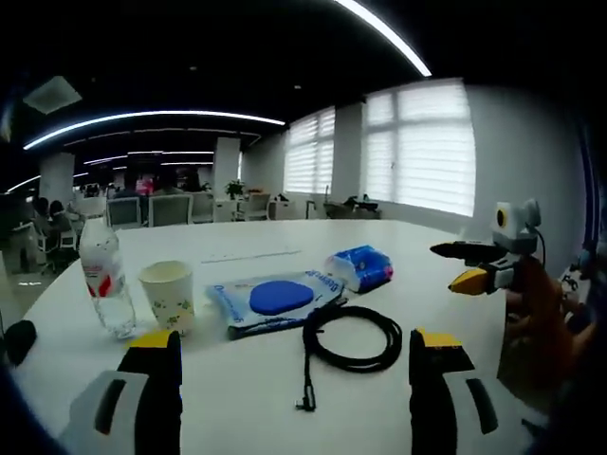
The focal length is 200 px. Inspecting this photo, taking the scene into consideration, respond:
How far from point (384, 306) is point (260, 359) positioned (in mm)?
232

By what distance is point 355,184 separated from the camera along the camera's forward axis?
9.679ft

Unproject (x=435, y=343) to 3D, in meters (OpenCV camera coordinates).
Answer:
(0.066, 0.052, 0.072)

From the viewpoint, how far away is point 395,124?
7.442 feet

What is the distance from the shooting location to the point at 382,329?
25.5cm

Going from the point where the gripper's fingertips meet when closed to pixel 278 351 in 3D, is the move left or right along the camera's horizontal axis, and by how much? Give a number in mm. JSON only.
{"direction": "left", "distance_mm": 26}

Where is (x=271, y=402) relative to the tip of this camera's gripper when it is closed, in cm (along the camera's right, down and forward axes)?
(-2.6, 10.0, 1.3)

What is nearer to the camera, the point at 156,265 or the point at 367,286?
the point at 156,265

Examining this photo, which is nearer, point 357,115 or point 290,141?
point 357,115

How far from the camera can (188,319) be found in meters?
0.204

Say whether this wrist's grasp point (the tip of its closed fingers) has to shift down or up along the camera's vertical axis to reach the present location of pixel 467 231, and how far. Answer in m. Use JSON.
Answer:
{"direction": "up", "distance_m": 0.112}

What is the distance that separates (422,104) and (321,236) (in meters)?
2.555

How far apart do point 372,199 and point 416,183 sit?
732 mm

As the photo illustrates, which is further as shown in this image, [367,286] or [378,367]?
[367,286]

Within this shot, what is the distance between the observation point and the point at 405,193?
2258 millimetres

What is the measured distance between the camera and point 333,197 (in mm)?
3368

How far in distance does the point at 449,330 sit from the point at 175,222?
7.018ft

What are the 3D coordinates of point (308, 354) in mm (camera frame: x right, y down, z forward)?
(7, 134, 205)

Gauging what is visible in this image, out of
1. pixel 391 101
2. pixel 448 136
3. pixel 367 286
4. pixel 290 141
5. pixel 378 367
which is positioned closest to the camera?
pixel 378 367

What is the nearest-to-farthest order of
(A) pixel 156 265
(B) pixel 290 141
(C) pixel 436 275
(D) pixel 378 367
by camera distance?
(D) pixel 378 367 → (A) pixel 156 265 → (C) pixel 436 275 → (B) pixel 290 141

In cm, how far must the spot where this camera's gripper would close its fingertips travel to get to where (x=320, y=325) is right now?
15.9

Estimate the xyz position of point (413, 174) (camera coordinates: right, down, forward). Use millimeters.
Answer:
(1403, -806, 2138)

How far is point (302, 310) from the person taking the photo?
0.979 ft

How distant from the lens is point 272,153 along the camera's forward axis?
5459 millimetres

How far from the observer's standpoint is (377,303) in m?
0.330

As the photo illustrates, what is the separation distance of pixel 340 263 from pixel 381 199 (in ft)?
8.080

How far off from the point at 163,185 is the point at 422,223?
2.991 metres
